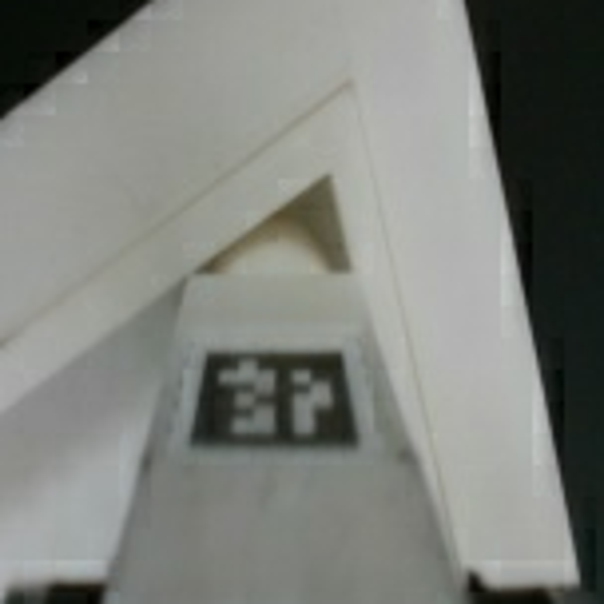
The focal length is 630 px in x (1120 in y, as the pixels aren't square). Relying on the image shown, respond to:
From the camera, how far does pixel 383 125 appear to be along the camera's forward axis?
0.114 m

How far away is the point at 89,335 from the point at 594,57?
112mm

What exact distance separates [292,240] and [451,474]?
0.130 ft

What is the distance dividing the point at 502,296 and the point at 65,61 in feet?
0.312

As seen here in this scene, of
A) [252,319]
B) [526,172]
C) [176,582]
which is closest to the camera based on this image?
[176,582]

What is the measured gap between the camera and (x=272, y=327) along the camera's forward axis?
3.90 inches

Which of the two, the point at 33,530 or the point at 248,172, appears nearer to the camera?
the point at 248,172

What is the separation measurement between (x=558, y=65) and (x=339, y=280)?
0.061 m

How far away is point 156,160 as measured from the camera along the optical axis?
0.113 m

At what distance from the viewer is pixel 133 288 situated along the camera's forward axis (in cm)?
11.5

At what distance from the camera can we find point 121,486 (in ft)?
0.483

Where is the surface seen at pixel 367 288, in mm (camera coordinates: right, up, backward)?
(12, 1, -118)

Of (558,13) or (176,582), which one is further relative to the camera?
(558,13)

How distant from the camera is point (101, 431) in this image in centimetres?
14.5

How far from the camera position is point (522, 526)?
12.4cm

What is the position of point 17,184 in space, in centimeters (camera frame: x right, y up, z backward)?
(-5.2, 1.2, -11.2)

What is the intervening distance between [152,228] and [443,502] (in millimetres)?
63

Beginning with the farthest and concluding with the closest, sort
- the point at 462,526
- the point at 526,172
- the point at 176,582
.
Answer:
1. the point at 526,172
2. the point at 462,526
3. the point at 176,582

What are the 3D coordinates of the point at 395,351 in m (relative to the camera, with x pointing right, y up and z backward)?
(0.018, -0.005, -0.121)

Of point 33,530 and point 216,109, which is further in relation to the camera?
point 33,530

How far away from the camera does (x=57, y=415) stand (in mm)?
144

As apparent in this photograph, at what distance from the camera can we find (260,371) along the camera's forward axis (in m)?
0.088

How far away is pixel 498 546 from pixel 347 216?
0.153 feet
